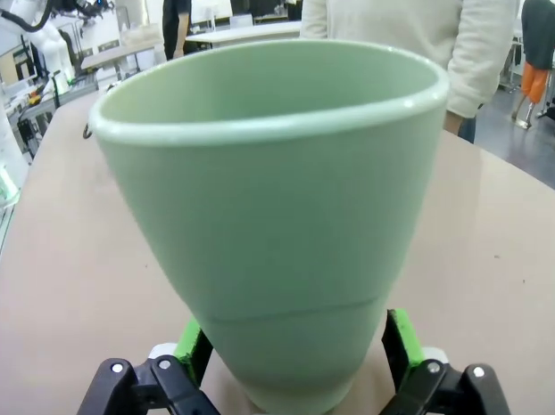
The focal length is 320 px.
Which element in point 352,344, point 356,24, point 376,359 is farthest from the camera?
point 356,24

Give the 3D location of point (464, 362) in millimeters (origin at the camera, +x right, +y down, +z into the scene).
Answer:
(113, 93, 155)

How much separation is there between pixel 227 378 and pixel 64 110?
3.043ft

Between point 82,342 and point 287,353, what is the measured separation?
7.08 inches

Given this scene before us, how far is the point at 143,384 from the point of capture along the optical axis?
0.088 metres

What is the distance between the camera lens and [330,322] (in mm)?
84

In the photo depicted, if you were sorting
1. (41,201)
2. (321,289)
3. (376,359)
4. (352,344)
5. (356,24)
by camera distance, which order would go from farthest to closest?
(356,24) → (41,201) → (376,359) → (352,344) → (321,289)

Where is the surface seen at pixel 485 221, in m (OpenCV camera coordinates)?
(0.193, 0.012, 0.254)

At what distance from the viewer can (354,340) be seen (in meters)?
0.097

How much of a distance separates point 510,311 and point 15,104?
2658mm

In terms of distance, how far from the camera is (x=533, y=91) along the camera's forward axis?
2408mm

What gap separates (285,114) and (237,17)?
166.66 inches

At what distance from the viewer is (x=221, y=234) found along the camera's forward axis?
0.061 m

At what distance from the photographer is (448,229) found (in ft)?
0.823

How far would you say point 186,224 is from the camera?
0.201ft

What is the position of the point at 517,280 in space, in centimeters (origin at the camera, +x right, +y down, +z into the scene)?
(18.6, 5.6, 19.5)

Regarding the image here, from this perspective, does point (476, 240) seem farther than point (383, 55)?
Yes

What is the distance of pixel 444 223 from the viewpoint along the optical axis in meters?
0.257

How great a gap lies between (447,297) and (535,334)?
0.075 metres

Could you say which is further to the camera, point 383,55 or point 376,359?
point 376,359

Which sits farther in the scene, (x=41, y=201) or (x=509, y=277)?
(x=41, y=201)

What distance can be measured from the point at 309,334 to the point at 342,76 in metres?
0.083

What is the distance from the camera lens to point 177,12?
1995 millimetres
